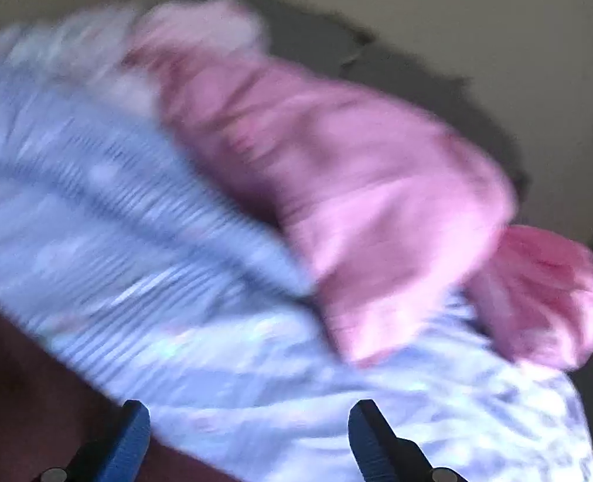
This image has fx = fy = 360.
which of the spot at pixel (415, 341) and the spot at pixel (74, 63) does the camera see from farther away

spot at pixel (74, 63)

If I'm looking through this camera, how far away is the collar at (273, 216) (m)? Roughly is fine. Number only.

not in this picture

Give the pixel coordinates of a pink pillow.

(338, 195)

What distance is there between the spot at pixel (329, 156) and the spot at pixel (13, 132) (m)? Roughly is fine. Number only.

0.32

